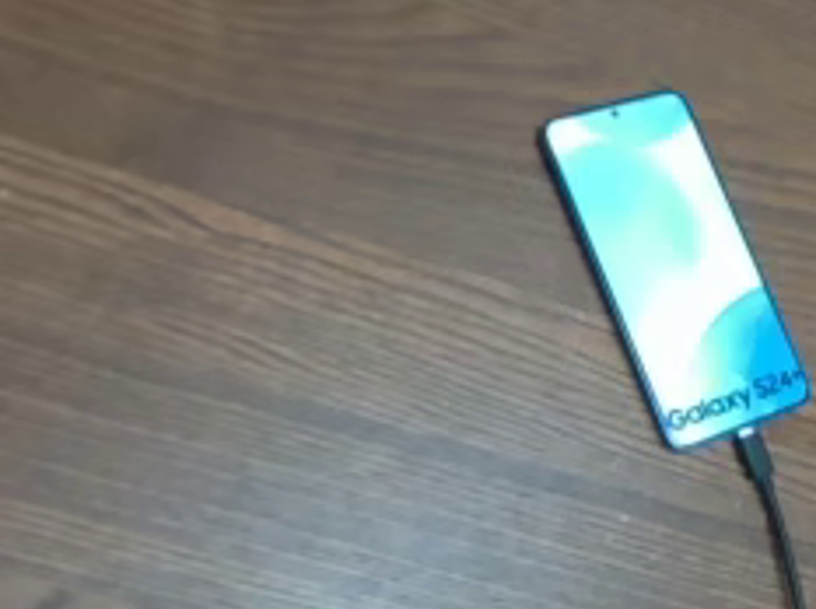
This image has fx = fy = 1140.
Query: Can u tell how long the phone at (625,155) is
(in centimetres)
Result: Somewhere around 15.5 centimeters.
